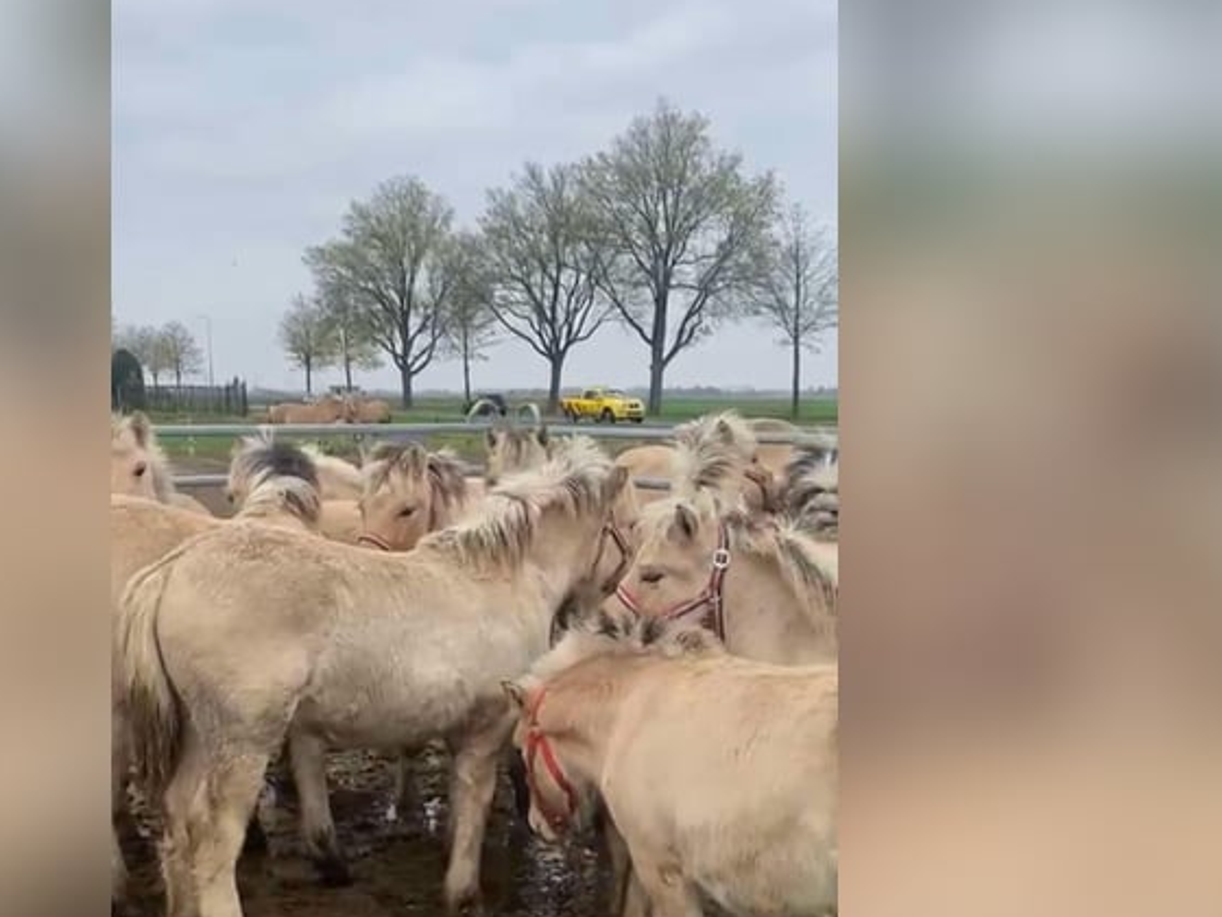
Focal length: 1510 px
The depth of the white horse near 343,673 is 3.9 meters.
